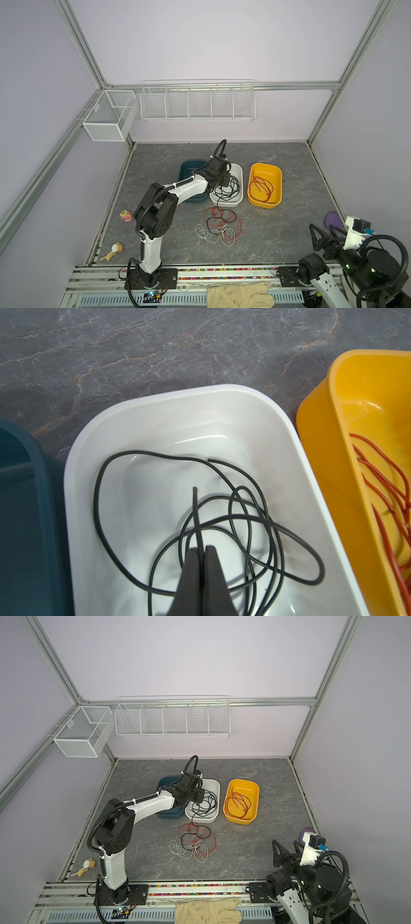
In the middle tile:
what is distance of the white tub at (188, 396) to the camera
It's about 130 mm away.
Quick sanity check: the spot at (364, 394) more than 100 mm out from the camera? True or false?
true
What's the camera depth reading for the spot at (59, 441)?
It's about 165 mm away.
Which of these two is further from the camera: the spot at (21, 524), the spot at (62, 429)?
the spot at (62, 429)
